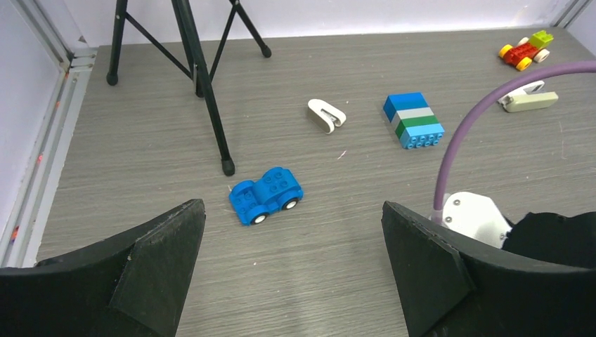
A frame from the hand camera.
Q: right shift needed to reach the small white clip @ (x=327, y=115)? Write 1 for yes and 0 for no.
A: 1
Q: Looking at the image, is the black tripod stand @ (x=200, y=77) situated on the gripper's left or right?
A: It's left for the black tripod stand @ (x=200, y=77).
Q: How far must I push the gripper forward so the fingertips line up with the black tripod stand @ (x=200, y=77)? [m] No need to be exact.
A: Close to 0.26 metres.
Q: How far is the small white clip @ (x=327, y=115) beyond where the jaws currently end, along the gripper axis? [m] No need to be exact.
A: About 0.31 metres along the axis.
